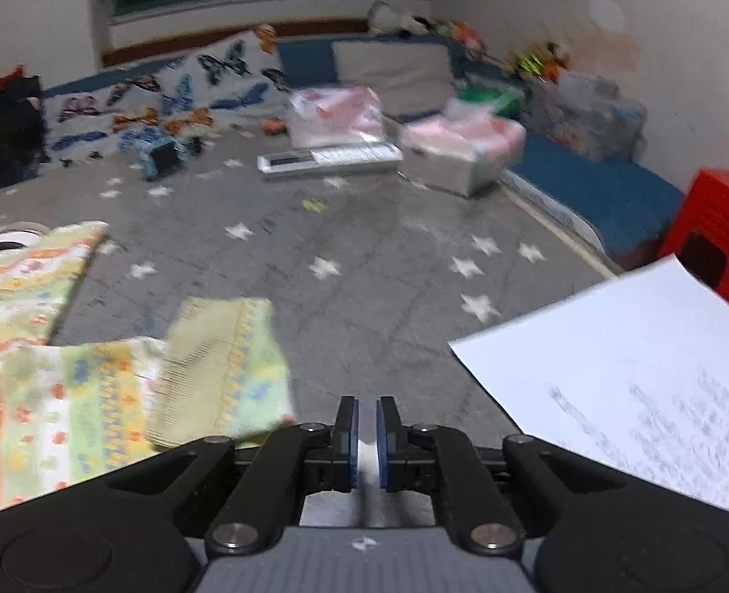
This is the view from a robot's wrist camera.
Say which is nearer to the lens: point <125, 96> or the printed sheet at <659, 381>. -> I'd say the printed sheet at <659, 381>.
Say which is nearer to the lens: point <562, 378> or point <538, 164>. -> I'd say point <562, 378>.
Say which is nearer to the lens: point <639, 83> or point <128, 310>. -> I'd say point <128, 310>.
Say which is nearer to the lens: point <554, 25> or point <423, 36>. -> I'd say point <554, 25>.
